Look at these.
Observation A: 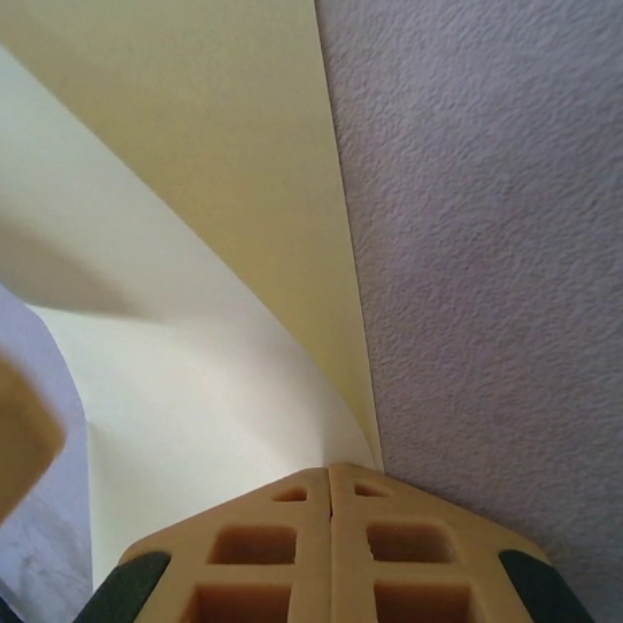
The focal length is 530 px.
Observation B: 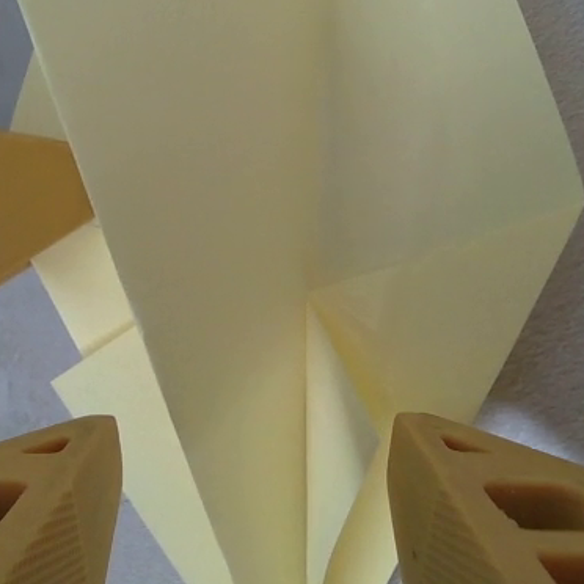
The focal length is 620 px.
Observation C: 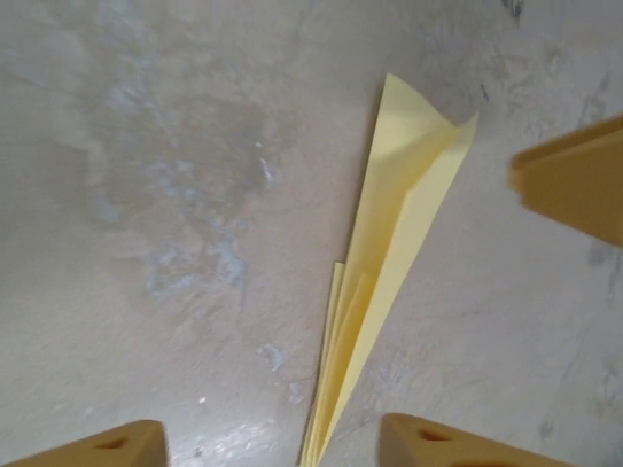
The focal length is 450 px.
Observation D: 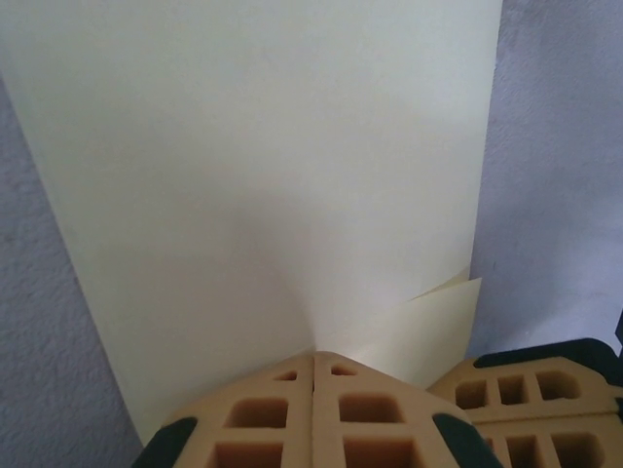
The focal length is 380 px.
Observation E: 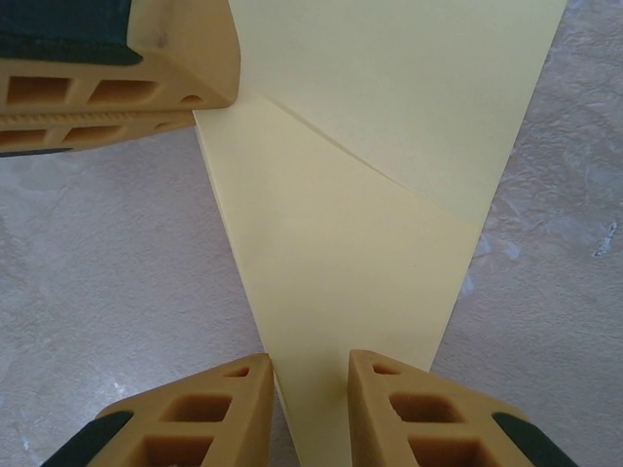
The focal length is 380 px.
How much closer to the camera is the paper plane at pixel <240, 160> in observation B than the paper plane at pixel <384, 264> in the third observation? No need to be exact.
12 cm
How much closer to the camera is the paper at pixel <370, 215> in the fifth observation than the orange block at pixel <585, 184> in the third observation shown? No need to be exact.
2 cm
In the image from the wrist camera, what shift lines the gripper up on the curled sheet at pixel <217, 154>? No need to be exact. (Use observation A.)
2 cm left, 6 cm up
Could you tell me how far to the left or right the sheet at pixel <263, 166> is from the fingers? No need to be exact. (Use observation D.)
1 cm left
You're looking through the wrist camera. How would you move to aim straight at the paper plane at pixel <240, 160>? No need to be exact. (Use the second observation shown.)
0 cm left, 3 cm up
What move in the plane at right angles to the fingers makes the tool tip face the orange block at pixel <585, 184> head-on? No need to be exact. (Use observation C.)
10 cm right, 4 cm up
